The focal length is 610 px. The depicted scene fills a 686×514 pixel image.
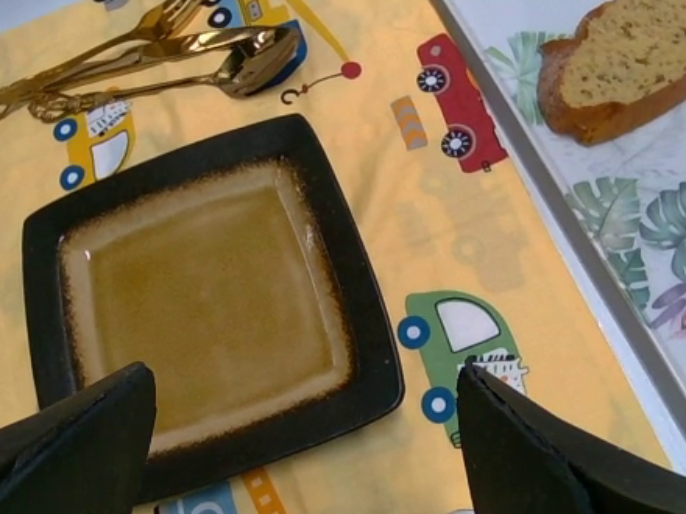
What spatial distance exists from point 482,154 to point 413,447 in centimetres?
18.0

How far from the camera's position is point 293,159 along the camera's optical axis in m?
0.37

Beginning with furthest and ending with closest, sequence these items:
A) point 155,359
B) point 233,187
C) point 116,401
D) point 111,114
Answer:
point 111,114, point 233,187, point 155,359, point 116,401

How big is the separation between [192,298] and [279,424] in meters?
0.10

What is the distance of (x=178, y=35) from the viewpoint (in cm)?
45.3

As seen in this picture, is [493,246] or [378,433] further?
[493,246]

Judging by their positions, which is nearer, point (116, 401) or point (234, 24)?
point (116, 401)

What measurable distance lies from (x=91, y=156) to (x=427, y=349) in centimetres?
26.5

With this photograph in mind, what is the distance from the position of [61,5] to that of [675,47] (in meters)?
0.43

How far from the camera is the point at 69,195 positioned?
1.254ft

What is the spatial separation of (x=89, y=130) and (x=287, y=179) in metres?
0.16

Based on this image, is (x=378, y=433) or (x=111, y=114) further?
(x=111, y=114)

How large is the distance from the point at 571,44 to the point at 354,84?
133 mm

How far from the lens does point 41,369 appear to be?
338 millimetres

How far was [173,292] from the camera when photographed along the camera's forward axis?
36.4 centimetres

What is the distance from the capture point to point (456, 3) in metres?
0.42

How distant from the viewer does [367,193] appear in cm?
37.8

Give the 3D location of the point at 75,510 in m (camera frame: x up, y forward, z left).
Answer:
(-0.042, 0.097, 0.044)

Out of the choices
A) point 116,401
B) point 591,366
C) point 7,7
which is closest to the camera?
point 116,401

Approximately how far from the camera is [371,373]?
1.021 feet

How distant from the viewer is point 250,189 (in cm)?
37.9

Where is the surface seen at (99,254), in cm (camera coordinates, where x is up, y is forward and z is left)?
(0.1, 38.0, 15.3)

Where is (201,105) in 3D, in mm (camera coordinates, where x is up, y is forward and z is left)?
(103, 423, 96)
